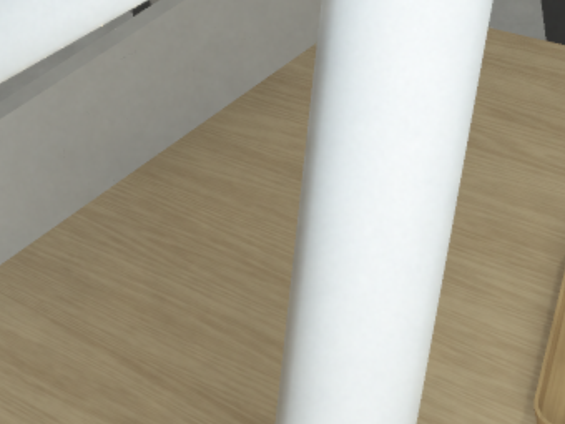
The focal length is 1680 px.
Operator: The spot at pixel (416, 386) is less than 12 inches from camera, true? Return a boolean.
Robot: False
Operator: Please identify which of the spot at pixel (539, 384) and the spot at pixel (15, 45) is nearest the camera. Reply in plain English.
Robot: In the depth comparison of the spot at pixel (539, 384) and the spot at pixel (15, 45), the closer one is the spot at pixel (15, 45).
Operator: Tell me: the spot at pixel (431, 359) or the spot at pixel (321, 127), which is nearer the camera? Reply in plain English.
Robot: Comparing the spot at pixel (431, 359) with the spot at pixel (321, 127), the nearer to the camera is the spot at pixel (321, 127).
Operator: The spot at pixel (100, 117): less than 31 inches from camera? Return a boolean.
Robot: False
Operator: Estimate the true distance between the spot at pixel (15, 45) and the spot at pixel (321, 127). A rough figure will do. Reply in plain English.
Robot: distance from the spot at pixel (15, 45) to the spot at pixel (321, 127) is roughly 5 inches
Operator: What's the distance from my viewpoint to the spot at pixel (170, 145)? A rough figure will do. Reply in plain English.
Robot: The range from the camera to the spot at pixel (170, 145) is 51 inches.
Operator: Find the real distance, not the image one, between the spot at pixel (416, 386) and the spot at pixel (170, 145). A rough figure will do. Reply in plain English.
Robot: In the real scene, the spot at pixel (416, 386) and the spot at pixel (170, 145) are separated by 25 inches, point to point.
